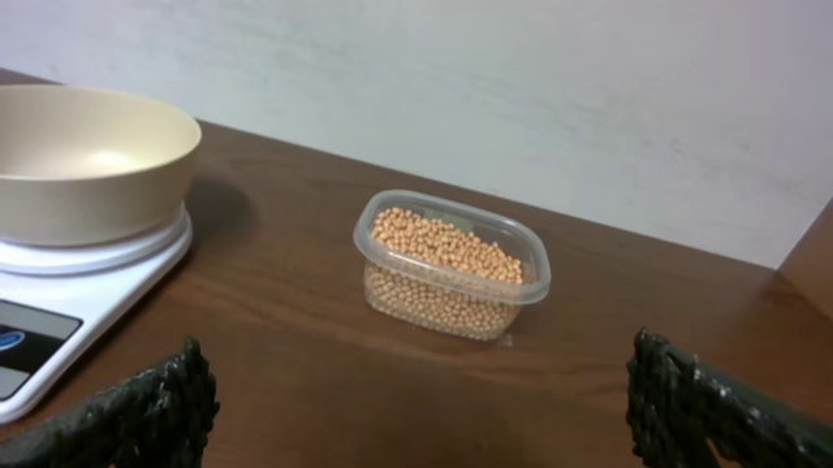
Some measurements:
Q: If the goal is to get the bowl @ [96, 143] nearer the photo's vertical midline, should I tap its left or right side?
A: left
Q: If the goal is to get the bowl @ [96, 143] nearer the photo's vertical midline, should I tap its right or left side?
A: left
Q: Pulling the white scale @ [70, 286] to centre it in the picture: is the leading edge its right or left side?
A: right
